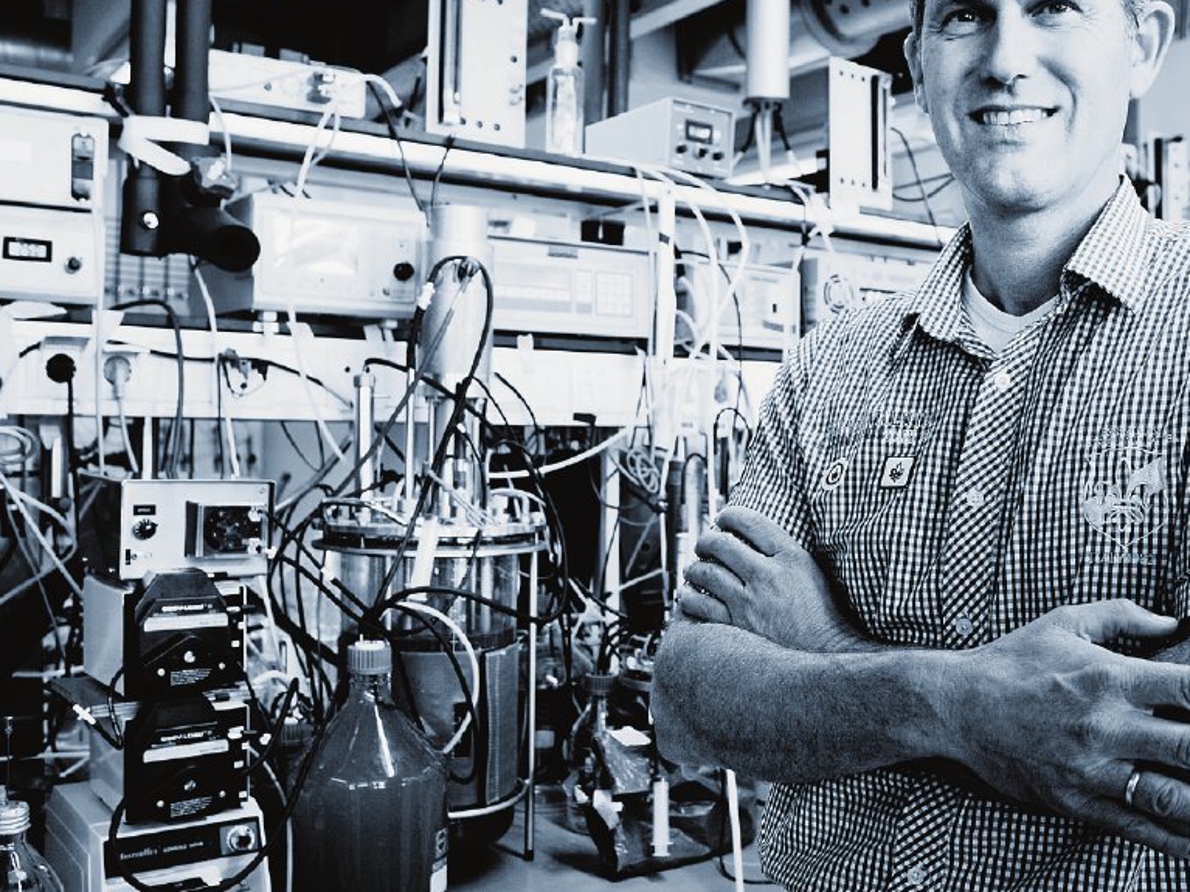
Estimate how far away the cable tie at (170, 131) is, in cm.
177.6
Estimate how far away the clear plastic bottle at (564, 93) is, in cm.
243.9
